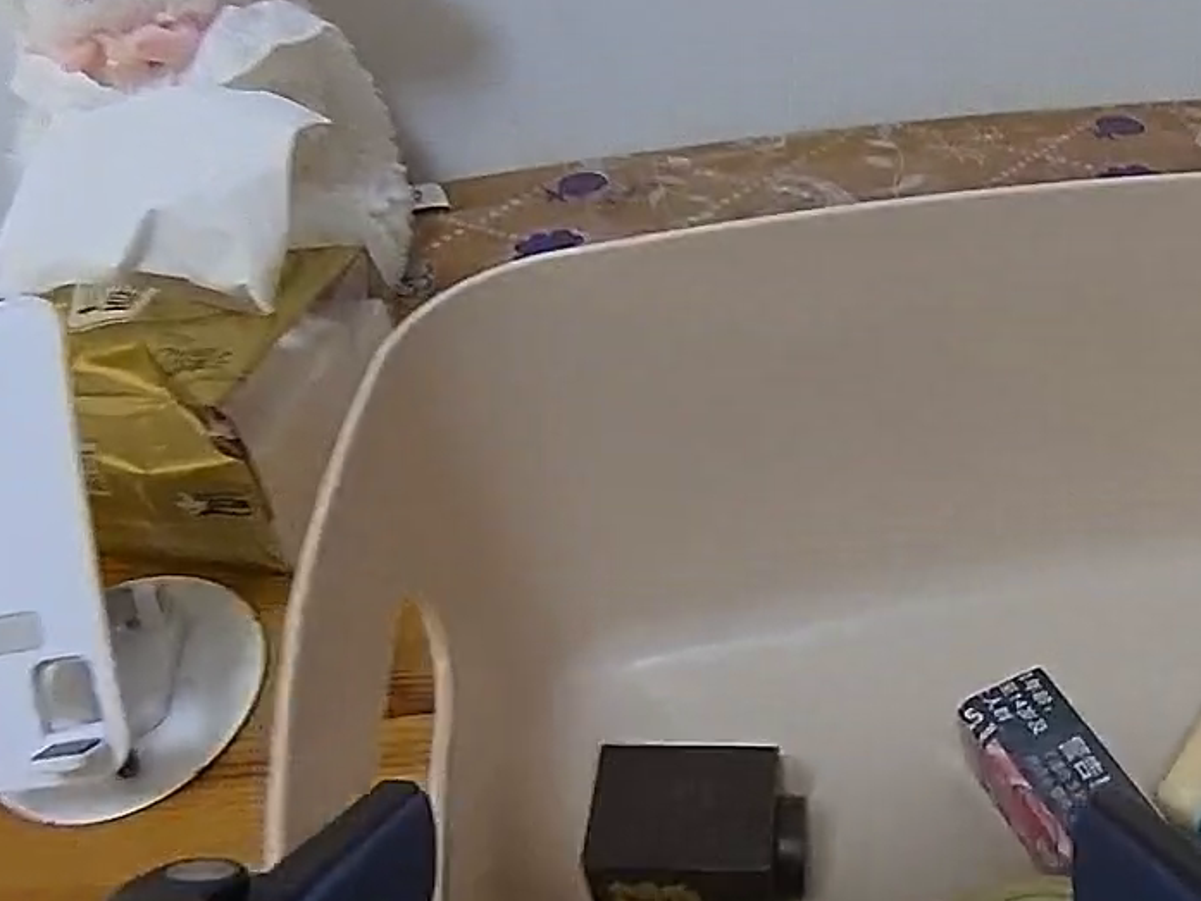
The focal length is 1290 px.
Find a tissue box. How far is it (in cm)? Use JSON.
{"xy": [173, 393], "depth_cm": 34.6}
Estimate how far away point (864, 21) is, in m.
0.550
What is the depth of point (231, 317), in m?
0.363
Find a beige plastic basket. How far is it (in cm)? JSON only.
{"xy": [931, 341], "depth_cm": 29.0}
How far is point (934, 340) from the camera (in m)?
0.290
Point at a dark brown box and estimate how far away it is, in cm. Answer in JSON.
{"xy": [690, 841], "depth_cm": 25.4}
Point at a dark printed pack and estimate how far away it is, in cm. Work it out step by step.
Pixel: (1034, 764)
Opposite edges: (993, 803), (1091, 730)
Apparent size = sqrt((1091 - 993)**2 + (803 - 730)**2) = 122 px
True size ~ 2.7 cm
Depth = focal length * true size / apparent size = 1290 * 2.7 / 122 = 28.5 cm
